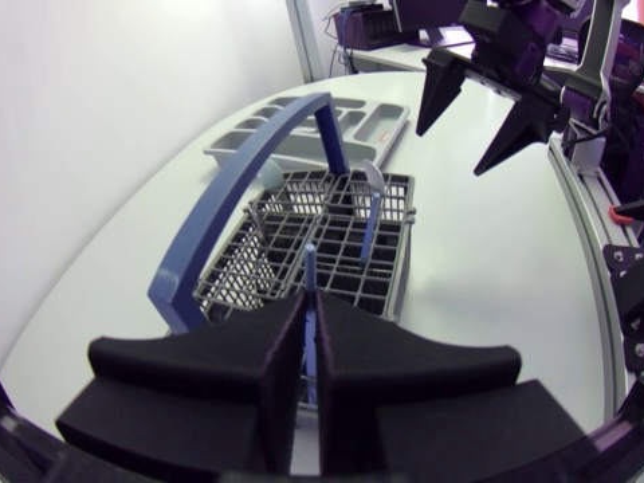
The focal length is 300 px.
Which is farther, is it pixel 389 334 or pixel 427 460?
pixel 389 334

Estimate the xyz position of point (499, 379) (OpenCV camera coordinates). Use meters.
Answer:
(0.028, 0.023, 0.039)

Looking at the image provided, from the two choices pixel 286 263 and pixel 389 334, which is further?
pixel 286 263

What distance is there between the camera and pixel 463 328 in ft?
0.915

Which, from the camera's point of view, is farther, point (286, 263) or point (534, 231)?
point (534, 231)

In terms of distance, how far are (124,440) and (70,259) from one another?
2.293 feet

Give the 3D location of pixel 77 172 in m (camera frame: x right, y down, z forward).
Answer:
(-0.528, -0.138, 0.487)

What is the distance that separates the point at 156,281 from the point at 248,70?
1.098 meters

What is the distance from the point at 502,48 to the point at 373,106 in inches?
17.11

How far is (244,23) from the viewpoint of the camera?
88.0 cm

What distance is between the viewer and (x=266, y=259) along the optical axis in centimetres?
23.2

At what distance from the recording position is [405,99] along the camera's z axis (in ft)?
2.316

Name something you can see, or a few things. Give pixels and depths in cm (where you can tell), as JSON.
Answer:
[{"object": "organizer", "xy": [256, 134], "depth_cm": 16.4}, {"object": "basket", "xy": [240, 269]}, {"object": "thin blue utensil handle", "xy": [307, 262]}]

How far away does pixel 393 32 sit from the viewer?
1.206 m

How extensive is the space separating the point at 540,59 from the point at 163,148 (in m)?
0.821

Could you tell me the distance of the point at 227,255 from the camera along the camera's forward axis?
0.804 feet

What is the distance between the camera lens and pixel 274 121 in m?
0.176

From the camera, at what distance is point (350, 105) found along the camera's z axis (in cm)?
64.4
